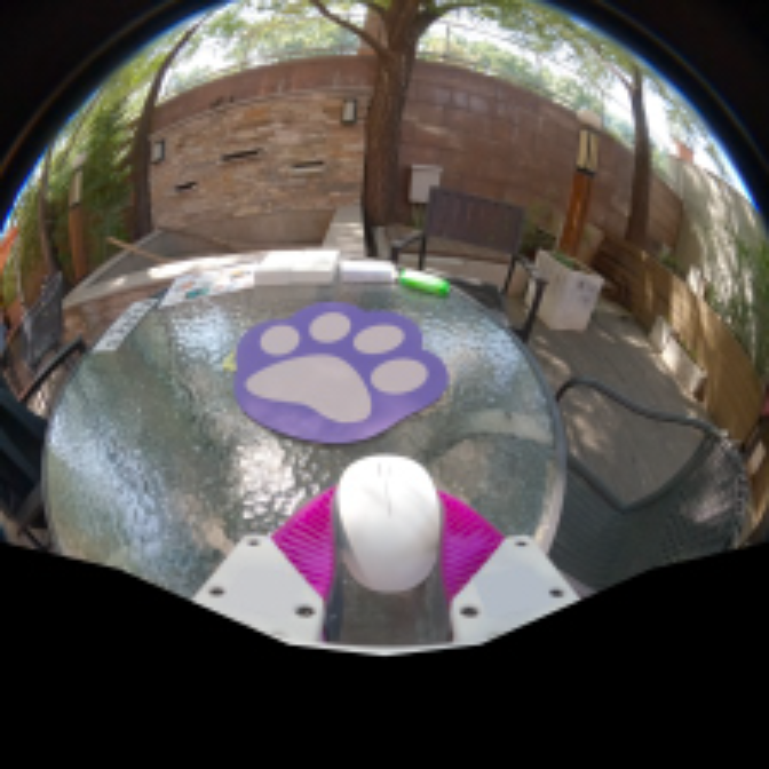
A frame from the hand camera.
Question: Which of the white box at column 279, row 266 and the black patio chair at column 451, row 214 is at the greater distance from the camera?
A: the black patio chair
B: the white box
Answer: A

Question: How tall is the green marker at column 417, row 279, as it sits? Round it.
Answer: 2cm

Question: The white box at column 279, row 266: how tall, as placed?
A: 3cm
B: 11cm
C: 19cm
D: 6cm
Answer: A

